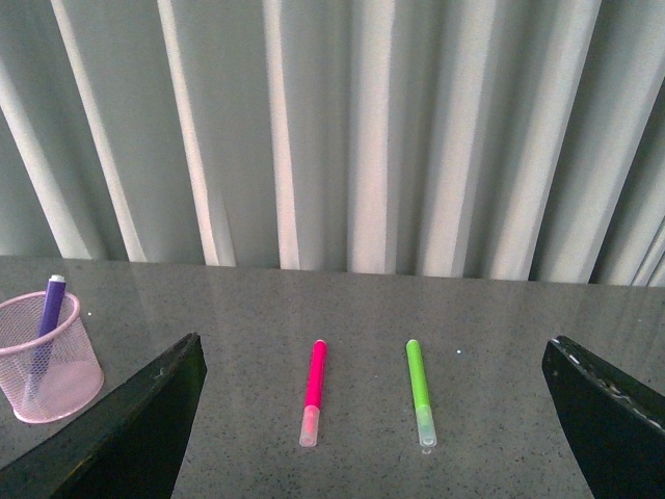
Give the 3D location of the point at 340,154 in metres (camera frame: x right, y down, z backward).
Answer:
(0.010, -0.144, -0.596)

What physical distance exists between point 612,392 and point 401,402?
369 mm

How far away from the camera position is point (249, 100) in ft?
1.85

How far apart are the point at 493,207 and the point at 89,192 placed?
0.64 metres

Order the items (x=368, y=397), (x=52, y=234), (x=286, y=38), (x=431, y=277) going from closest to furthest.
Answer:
1. (x=368, y=397)
2. (x=286, y=38)
3. (x=431, y=277)
4. (x=52, y=234)

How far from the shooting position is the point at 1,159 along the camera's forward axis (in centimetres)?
62.9

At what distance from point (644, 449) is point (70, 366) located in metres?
0.45

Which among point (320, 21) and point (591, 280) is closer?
point (320, 21)

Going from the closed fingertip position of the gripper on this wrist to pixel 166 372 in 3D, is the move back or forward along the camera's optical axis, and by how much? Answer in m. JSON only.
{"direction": "back", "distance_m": 0.018}

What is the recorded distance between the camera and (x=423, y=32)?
50.3 centimetres

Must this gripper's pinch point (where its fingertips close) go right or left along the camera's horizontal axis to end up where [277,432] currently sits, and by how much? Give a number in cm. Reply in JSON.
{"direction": "left", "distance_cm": 6.0}

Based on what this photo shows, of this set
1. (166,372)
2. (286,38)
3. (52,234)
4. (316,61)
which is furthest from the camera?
(52,234)

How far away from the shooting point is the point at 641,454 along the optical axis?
2.79 inches

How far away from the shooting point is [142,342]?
0.51 meters

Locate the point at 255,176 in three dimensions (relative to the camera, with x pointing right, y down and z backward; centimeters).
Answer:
(-11.8, -11.8, -62.4)

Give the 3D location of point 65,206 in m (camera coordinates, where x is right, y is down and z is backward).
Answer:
(-0.419, -0.076, -0.643)

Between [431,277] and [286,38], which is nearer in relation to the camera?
[286,38]

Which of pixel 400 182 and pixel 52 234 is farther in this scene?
pixel 52 234

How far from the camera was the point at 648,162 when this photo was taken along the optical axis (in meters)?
0.53

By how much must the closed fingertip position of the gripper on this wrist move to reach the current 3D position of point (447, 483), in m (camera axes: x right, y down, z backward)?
(0.089, 0.172, -0.247)

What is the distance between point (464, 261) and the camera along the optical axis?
0.64 m

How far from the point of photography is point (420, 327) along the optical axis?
0.53 m

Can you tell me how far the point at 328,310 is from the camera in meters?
0.57

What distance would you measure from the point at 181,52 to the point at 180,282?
319 mm

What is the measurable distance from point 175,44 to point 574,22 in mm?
452

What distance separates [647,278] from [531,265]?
160 mm

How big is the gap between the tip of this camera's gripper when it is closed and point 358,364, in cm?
38.7
